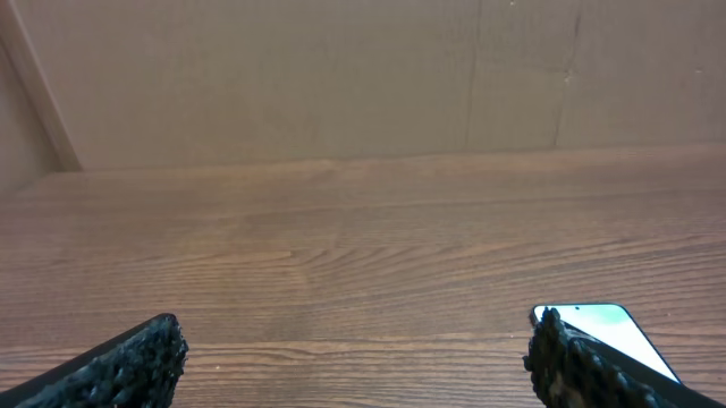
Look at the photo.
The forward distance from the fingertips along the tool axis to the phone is 14.9 cm.
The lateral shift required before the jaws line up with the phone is 19.1 cm right.
